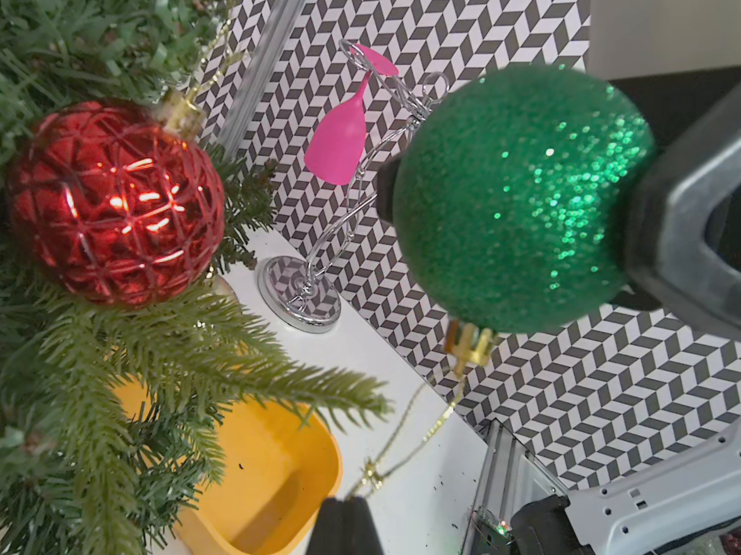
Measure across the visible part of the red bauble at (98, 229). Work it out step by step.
Physical span ≈ 4.6 cm
Opposite edges: (59, 282), (171, 134)
Span in pixels = √((171 − 59)² + (282 − 134)²) = 186 px
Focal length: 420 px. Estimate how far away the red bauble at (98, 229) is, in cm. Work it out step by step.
Depth = focal length × physical span / span in pixels = 420 × 4.6 / 186 = 10.4 cm
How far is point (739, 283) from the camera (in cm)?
8.8
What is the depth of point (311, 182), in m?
0.795
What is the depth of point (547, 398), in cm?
70.4
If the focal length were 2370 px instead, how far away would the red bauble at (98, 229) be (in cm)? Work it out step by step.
Depth = focal length × physical span / span in pixels = 2370 × 4.6 / 186 = 58.6 cm
